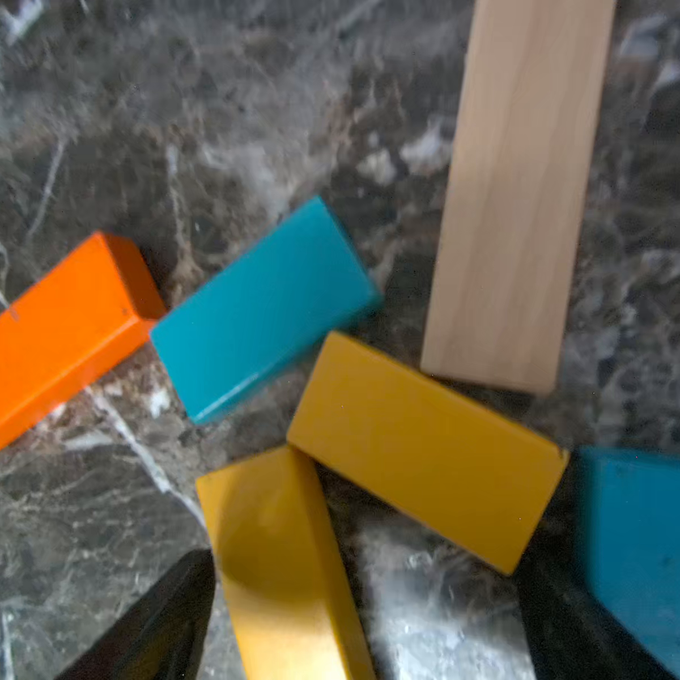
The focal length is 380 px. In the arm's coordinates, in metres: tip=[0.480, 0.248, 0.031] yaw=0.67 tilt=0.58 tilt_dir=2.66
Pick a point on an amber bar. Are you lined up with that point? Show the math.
Amber bar: pixel (283, 559)
Spot straight below the gripper: (374, 548)
Error right in the picture ≈ -0.020 m
Error up in the picture ≈ 0.002 m
Picture right, in the arm's axes = (cos(yaw), sin(yaw)) = (cos(0.67), sin(0.67)) = (0.784, 0.621)
Picture up, in the arm's axes = (-sin(yaw), cos(yaw)) = (-0.621, 0.784)
Move = error right × picture right + error up × picture up = -0.020 × (0.784, 0.621) + 0.002 × (-0.621, 0.784) = (-0.017, -0.011) m
Target = tip + move = (0.480, 0.248) + (-0.017, -0.011) = (0.463, 0.237) m
Distance to move = √((-0.017)² + (-0.011)²) = 0.02025 m
Lined up (within 0.02 m)? 0.02025 ≥ 0.02, so no
